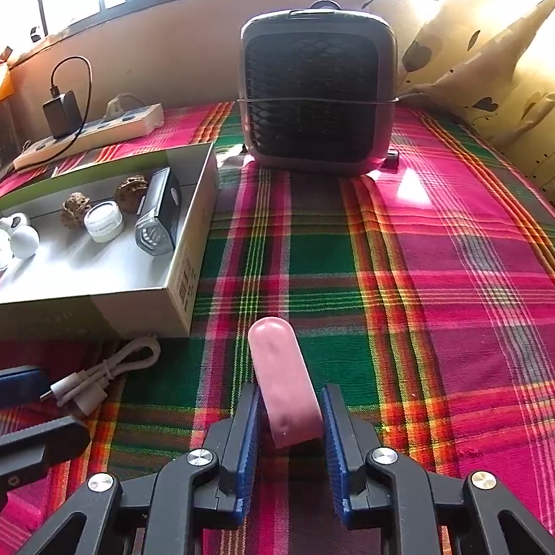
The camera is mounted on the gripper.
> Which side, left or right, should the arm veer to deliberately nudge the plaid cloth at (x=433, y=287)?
right
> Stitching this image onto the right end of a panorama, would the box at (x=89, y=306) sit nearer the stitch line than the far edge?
yes
